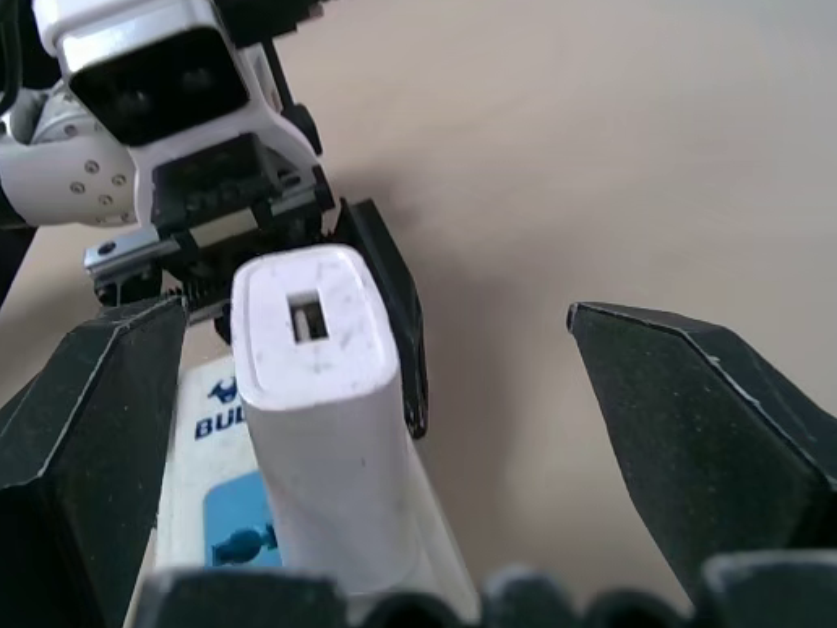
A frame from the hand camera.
Q1. wondering how long the small white boxy charger at (313, 344) is
[cm] No need to be exact. Answer in a sentence.
A1. My estimate is 6 cm.

Q2. distance camera the small white boxy charger at (313, 344)
[cm] No need to be exact. Tell me briefly.
A2. Estimated at 11 cm.

Q3. With the gripper opened to 5 cm, will the small white boxy charger at (313, 344) fit between the fingers? (Y/N)
A3. Y

